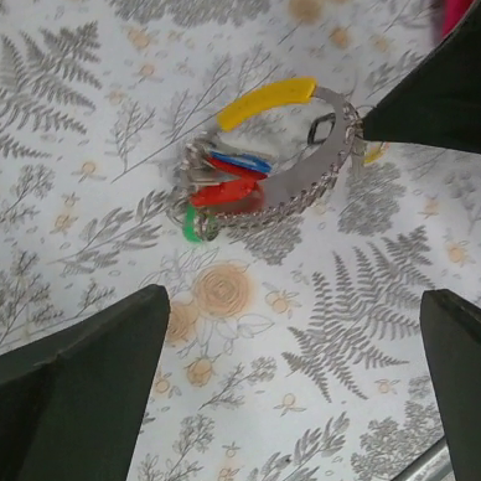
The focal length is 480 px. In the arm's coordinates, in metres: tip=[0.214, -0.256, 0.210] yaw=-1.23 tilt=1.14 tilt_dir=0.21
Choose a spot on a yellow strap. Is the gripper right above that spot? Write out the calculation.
Yellow strap: at (285, 92)
Going straight down, the gripper lands at: (217, 332)
Offset right in the picture ≈ 0.027 m
Offset up in the picture ≈ 0.146 m
Picture right, in the arm's axes = (cos(yaw), sin(yaw)) = (cos(-1.23), sin(-1.23)) = (0.334, -0.942)
Picture up, in the arm's axes = (-sin(yaw), cos(yaw)) = (0.942, 0.334)
Move = offset right · picture right + offset up · picture up = 0.027 · (0.334, -0.942) + 0.146 · (0.942, 0.334) = (0.147, 0.023) m
Goal = tip + move = (0.214, -0.256) + (0.147, 0.023) = (0.361, -0.233) m
Length of the move = √(0.147² + 0.023²) = 0.149 m
Lined up (within 0.02 m)? 0.149 ≥ 0.02, so no
